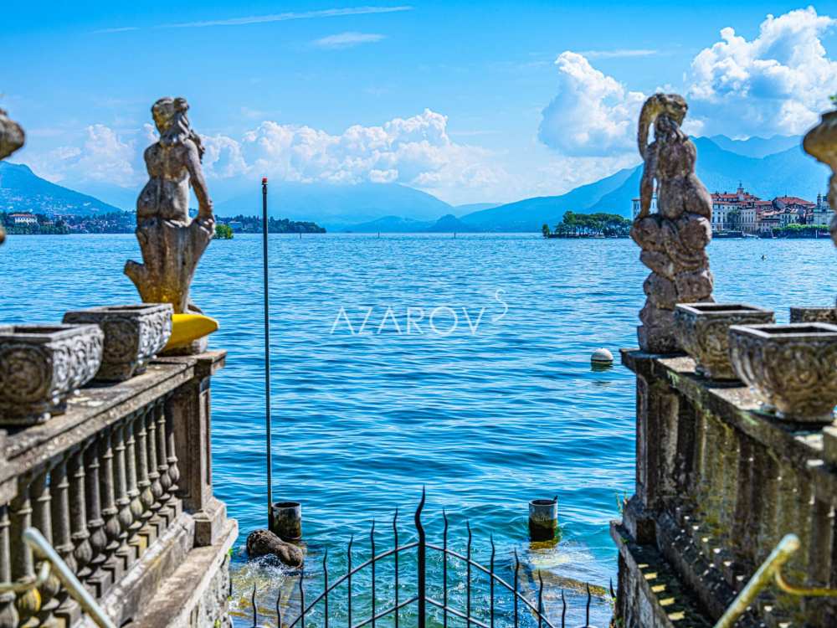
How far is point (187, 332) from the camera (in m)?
7.004
